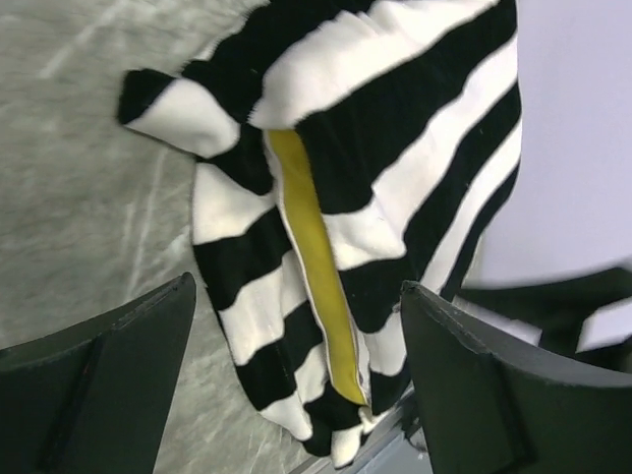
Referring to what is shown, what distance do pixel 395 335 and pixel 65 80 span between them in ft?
0.96

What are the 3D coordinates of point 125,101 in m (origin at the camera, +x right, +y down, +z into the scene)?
(-0.120, -0.085, 0.248)

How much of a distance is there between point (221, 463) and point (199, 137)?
28.1 cm

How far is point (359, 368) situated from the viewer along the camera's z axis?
37.0 cm

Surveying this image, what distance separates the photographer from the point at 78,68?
0.23 metres

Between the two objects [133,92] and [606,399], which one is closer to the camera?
[606,399]

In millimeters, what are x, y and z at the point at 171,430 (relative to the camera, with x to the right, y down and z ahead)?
(-113, 152, 307)

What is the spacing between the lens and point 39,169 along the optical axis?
22.0 centimetres

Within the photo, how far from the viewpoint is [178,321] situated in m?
0.13

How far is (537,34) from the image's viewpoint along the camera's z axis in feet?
2.62

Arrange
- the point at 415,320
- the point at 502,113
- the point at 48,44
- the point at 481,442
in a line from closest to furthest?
the point at 481,442, the point at 415,320, the point at 48,44, the point at 502,113

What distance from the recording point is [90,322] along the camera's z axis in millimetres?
97

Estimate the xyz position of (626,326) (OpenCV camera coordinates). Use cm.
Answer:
(58.7, 16.8, 74.8)

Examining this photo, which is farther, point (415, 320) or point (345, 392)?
point (345, 392)

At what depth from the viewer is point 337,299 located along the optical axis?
337 millimetres

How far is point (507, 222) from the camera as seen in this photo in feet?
2.85

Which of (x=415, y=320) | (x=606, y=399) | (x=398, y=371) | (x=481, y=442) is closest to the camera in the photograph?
(x=606, y=399)

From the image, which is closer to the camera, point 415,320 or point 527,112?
point 415,320

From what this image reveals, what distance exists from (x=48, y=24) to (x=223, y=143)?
0.12 metres

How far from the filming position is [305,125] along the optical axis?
25.3cm

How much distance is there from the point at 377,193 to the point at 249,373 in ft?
0.63

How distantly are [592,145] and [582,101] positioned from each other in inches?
3.48

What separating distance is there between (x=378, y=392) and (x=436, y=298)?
0.29 m
